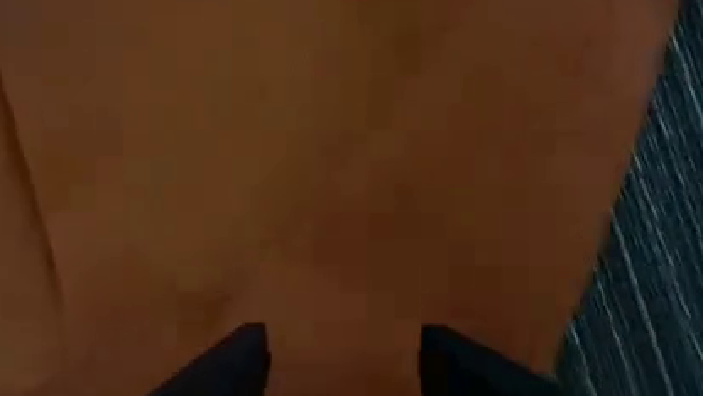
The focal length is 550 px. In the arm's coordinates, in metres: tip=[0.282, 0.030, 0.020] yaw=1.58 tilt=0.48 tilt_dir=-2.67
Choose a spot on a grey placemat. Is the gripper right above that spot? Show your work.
Grey placemat: pixel (692, 263)
Going straight down, the gripper lands at: (354, 331)
Error right in the picture ≈ 0.072 m
Error up in the picture ≈ 0.016 m
Picture right, in the arm's axes = (cos(yaw), sin(yaw)) = (cos(1.58), sin(1.58)) = (-0.009, 1.000)
Picture up, in the arm's axes = (-sin(yaw), cos(yaw)) = (-1.000, -0.009)
Move = error right × picture right + error up × picture up = 0.072 × (-0.009, 1.000) + 0.016 × (-1.000, -0.009) = (-0.017, 0.072) m
Goal = tip + move = (0.282, 0.030) + (-0.017, 0.072) = (0.265, 0.102) m
Length of the move = √((-0.017)² + 0.072²) = 0.074 m
Lined up (within 0.02 m)? 0.074 ≥ 0.02, so no
